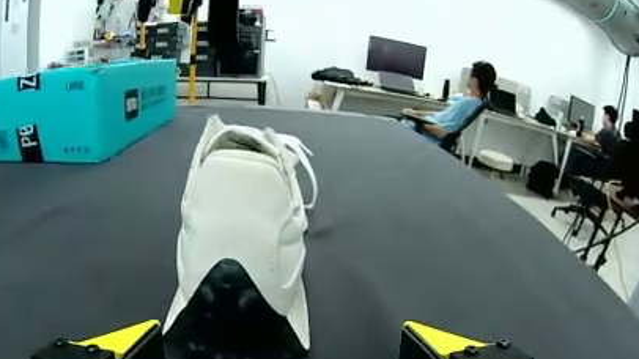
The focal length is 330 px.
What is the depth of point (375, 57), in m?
2.951
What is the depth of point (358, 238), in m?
0.326
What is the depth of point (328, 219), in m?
0.360
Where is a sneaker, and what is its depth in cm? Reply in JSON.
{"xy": [240, 307], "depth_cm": 15.2}
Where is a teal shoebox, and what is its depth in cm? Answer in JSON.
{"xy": [82, 114], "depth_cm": 43.8}
